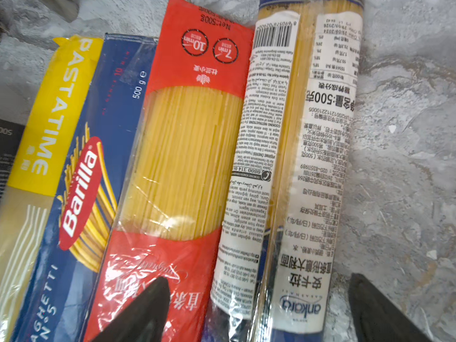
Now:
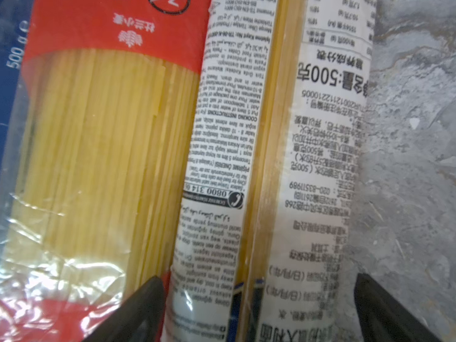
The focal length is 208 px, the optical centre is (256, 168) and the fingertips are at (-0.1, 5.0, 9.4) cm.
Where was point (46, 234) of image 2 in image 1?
[150, 195]
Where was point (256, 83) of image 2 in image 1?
[279, 104]
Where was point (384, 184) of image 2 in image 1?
[371, 172]
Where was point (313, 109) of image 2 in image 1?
[316, 119]
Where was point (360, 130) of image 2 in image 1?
[348, 132]
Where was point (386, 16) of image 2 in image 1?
[371, 56]
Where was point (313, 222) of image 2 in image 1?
[316, 190]
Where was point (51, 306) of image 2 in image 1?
[152, 239]
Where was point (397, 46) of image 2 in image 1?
[379, 76]
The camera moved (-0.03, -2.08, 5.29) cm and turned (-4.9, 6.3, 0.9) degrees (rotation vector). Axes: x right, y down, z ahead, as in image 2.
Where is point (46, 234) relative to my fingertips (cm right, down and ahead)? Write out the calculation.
Match in image 1: (150, 195)
Lens distortion: small
Corrected for the turn = (150, 195) rotated by (4.9, -6.3, -0.9) degrees = (121, 180)
Parallax in x = 121 - 46 = 75 px
Pixels from centre = 121 - 256 = -135 px
Depth = (focal length * move right - pixels from centre * move ahead) / parallax = (208 * (-0.03) - (-135) * 5.29) / 75 = (-6.24 - (-714.15)) / 75 = 707.91 / 75 = 9.4 cm
Right of the camera ≈ -9.6 cm
Down from the camera ≈ 2.8 cm
From the fingertips = (right, down, depth) - fingertips = (-9.6, 2.8, 9.4) - (-0.1, 5.0, 9.4) = (-9.5, -2.2, 0.0) cm
Is that point where the fingertips would close? no
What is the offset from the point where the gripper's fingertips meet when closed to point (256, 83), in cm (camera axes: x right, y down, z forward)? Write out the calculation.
Match in image 1: (279, 104)
Lens distortion: small
Corrected for the turn = (279, 104) rotated by (4.9, -6.3, -0.9) degrees = (255, 84)
Parallax in x = 255 - 256 = -1 px, too small to triangulate
Depth ≈ 9.7 cm
Right of the camera ≈ 0.0 cm
Down from the camera ≈ -3.7 cm
From the fingertips = (right, down, depth) - fingertips = (0.0, -3.7, 9.7) - (-0.1, 5.0, 9.4) = (0.1, -8.7, 0.3) cm
Is that point where the fingertips would close? no
